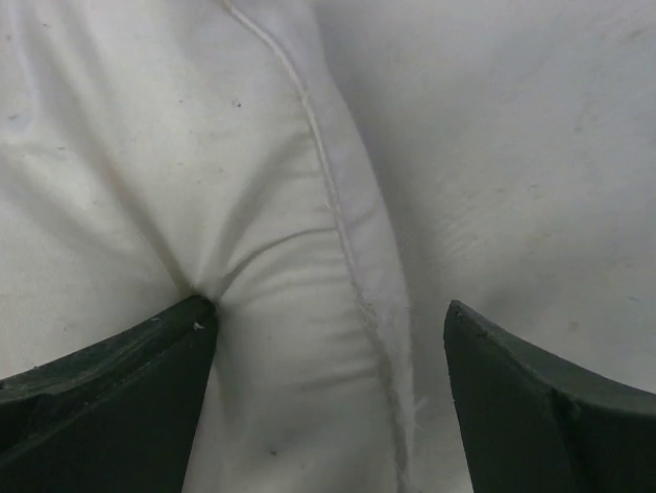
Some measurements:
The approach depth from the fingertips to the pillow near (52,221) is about 2.6 cm.
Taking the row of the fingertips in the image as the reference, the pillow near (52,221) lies above it.
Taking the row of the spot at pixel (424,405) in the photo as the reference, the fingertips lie above it.
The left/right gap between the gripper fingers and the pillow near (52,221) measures 9.6 cm to the left.
